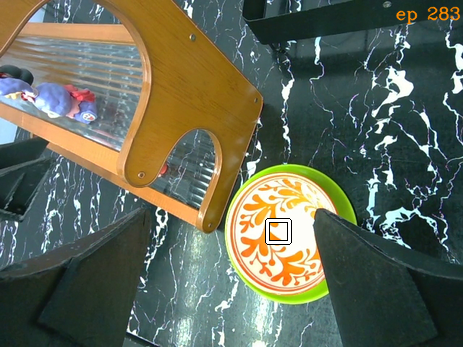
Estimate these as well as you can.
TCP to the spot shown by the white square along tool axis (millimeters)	75
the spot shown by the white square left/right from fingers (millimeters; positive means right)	+51
